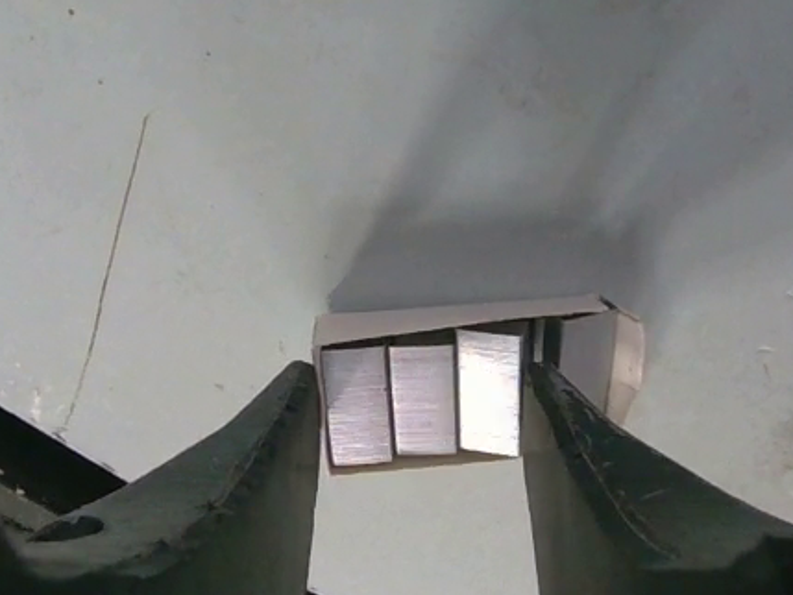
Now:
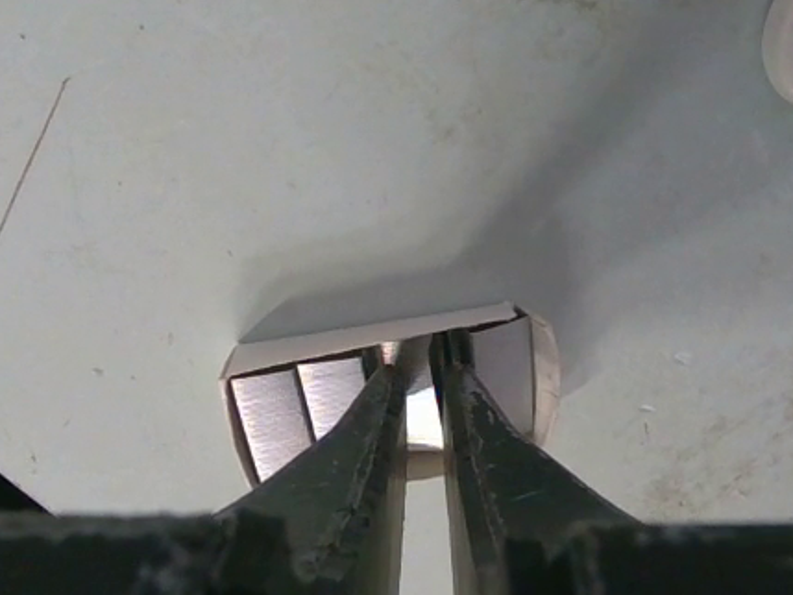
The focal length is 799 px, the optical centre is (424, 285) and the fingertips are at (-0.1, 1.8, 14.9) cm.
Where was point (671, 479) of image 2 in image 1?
out of view
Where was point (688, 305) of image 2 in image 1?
out of view
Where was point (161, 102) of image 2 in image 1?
[238, 122]
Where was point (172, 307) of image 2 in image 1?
[277, 316]
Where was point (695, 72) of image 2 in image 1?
out of view
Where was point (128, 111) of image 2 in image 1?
[208, 136]
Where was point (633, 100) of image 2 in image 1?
[708, 38]
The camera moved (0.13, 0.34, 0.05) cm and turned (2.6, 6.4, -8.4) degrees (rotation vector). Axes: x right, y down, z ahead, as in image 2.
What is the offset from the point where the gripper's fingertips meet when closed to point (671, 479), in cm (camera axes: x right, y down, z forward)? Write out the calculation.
In image 1: out of view, so can't triangulate
Estimated depth ≈ 17.6 cm
Right of the camera = (x - centre x) * depth / focal length = (671 - 424) * 17.6 / 799 = 5.4 cm
Down from the camera = (y - centre y) * depth / focal length = (479 - 285) * 17.6 / 799 = 4.3 cm
From the fingertips = (right, down, depth) - fingertips = (5.4, 4.3, 17.6) - (-0.1, 1.8, 14.9) = (5.5, 2.5, 2.7) cm
Between the fingers? no
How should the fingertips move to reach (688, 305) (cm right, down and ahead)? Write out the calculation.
In image 1: out of view, so can't triangulate
Estimated depth ≈ 15.9 cm
Right of the camera = (x - centre x) * depth / focal length = (688 - 424) * 15.9 / 799 = 5.3 cm
Down from the camera = (y - centre y) * depth / focal length = (305 - 285) * 15.9 / 799 = 0.4 cm
From the fingertips = (right, down, depth) - fingertips = (5.3, 0.4, 15.9) - (-0.1, 1.8, 14.9) = (5.4, -1.4, 1.0) cm
Between the fingers? no
